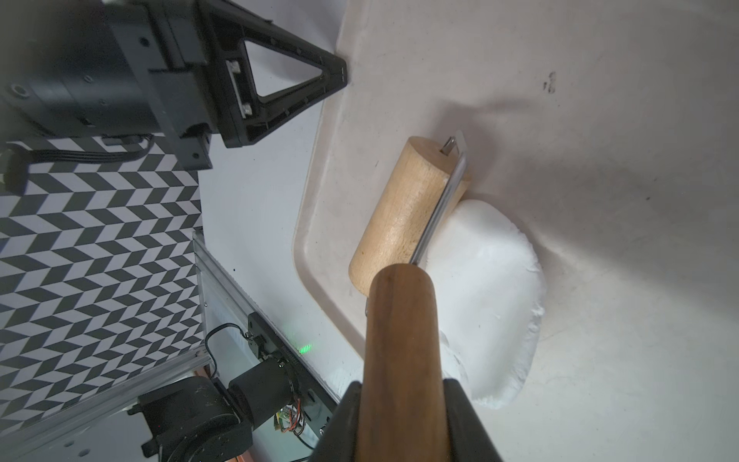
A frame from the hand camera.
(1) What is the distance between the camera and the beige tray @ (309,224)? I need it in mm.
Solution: 257 mm.
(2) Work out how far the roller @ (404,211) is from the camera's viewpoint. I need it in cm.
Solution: 13.8 cm.
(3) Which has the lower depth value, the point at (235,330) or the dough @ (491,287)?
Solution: The dough @ (491,287).
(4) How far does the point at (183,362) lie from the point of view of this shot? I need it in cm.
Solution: 67.9 cm.
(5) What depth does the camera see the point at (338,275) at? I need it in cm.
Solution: 24.7 cm.
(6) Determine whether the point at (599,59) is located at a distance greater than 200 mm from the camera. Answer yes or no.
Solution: No.
